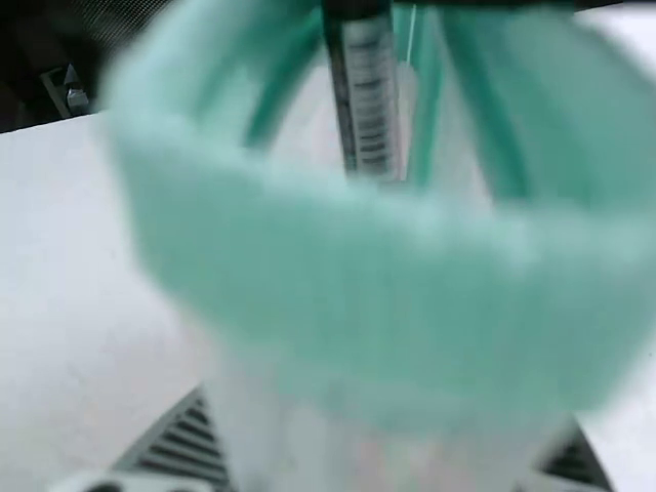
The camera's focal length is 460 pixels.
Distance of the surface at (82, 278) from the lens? The surface at (82, 278) sits about 302mm away.
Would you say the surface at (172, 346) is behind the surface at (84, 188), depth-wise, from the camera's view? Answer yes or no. No.
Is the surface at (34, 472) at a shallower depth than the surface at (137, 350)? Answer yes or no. Yes.
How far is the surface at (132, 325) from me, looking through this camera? Around 275mm.
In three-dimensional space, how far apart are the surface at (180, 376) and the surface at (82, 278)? My estimate is 108mm.
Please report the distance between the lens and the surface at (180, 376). Looks like 251mm.
